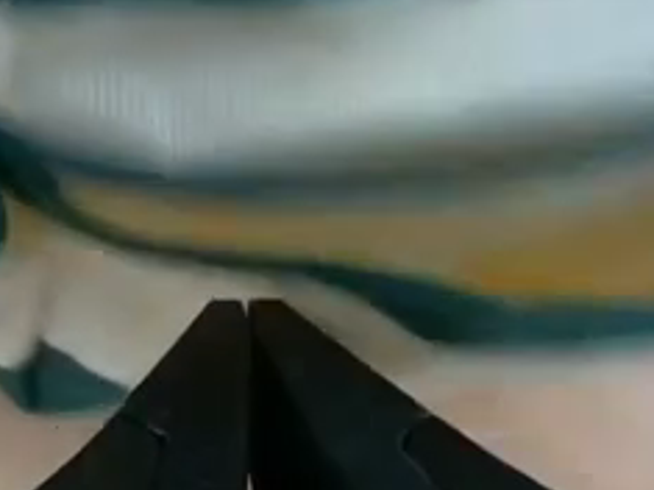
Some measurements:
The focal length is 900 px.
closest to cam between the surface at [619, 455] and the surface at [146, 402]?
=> The surface at [146, 402]
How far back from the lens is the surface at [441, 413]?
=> ~18.1 cm
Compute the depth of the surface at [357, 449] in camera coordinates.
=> ~7.1 cm
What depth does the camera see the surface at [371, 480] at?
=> ~6.7 cm
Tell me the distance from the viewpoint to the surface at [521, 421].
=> ~18.3 cm
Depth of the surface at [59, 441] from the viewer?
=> ~16.4 cm
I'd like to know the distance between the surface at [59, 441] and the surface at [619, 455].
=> ~10.4 cm
